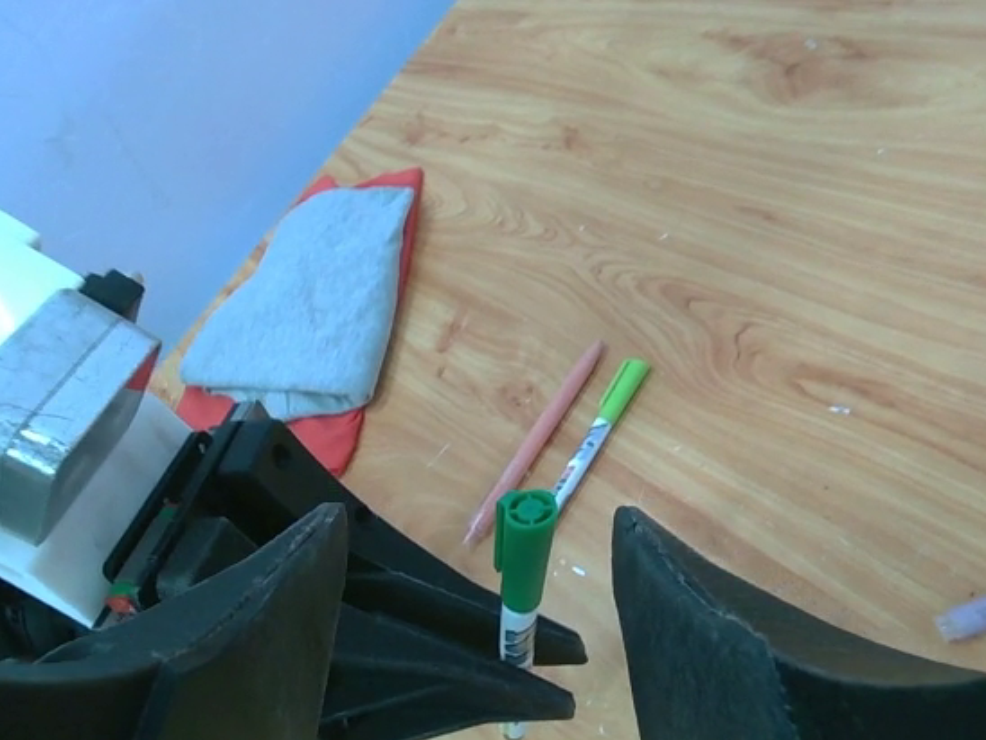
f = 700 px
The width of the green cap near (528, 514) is 1.3 cm.
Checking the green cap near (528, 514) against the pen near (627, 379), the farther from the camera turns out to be the pen.
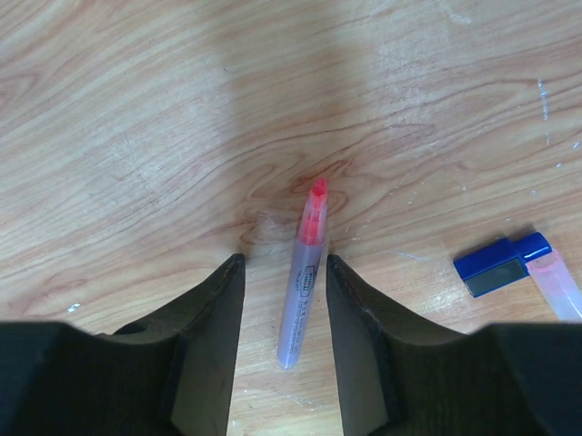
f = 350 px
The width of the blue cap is 1.6 cm.
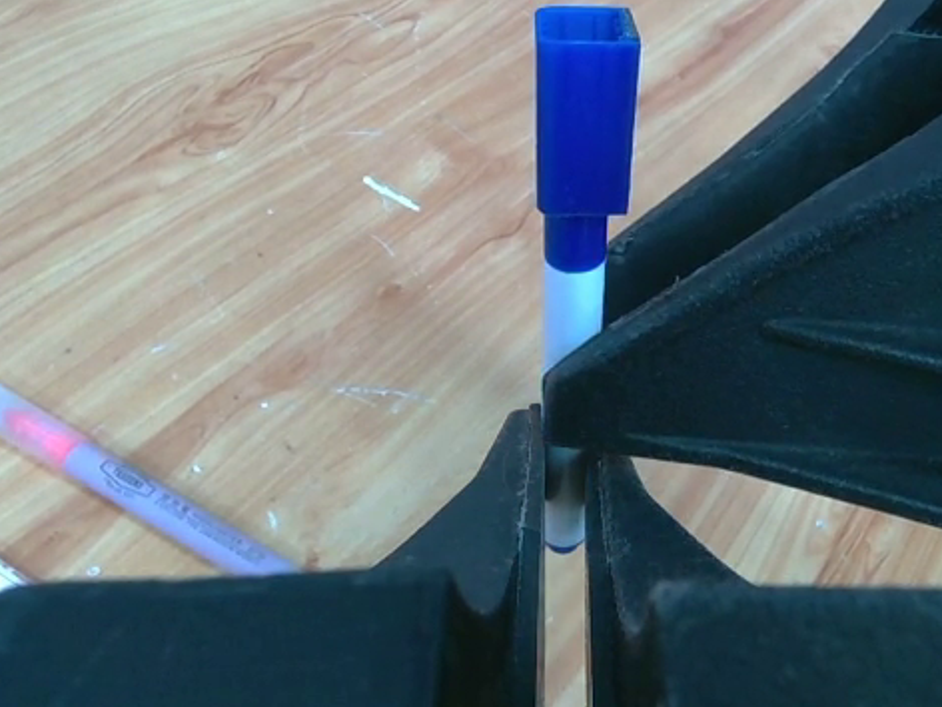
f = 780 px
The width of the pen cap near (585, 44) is 1.1 cm.
